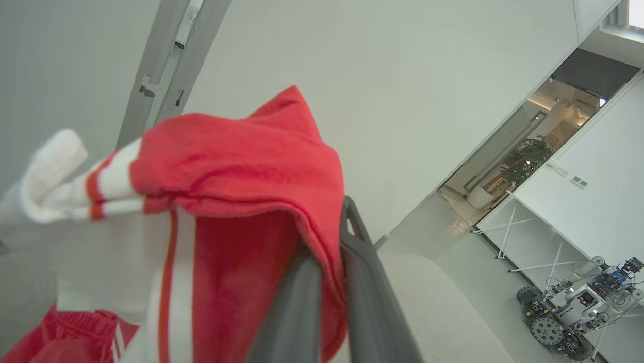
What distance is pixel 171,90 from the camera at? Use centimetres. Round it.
47 centimetres.
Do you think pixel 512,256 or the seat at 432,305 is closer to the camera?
The seat at 432,305.
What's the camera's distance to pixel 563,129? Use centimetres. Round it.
334 centimetres.
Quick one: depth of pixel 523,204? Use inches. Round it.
125 inches.
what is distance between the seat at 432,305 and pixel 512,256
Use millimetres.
3318 millimetres.
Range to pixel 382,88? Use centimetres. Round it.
66 centimetres.
